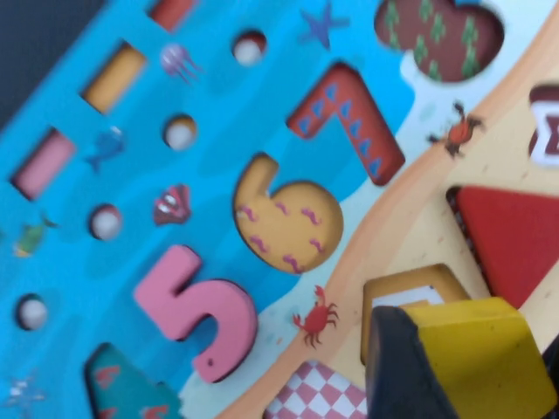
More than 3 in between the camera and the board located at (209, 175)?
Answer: yep
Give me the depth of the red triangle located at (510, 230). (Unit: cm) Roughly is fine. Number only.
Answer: 14
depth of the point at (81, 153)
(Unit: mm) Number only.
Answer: 181
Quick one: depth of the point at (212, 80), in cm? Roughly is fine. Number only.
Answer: 17
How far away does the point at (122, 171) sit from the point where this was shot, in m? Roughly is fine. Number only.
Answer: 0.18
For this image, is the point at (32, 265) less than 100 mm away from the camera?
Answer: nope
